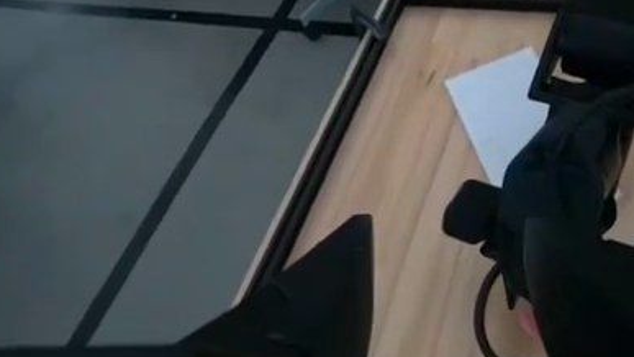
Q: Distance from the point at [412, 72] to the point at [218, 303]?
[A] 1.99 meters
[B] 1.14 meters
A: [B]
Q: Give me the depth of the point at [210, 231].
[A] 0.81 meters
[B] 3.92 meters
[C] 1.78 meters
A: [C]
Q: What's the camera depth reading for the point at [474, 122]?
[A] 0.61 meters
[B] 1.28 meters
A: [A]
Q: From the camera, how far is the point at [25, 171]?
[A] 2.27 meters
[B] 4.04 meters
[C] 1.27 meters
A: [A]
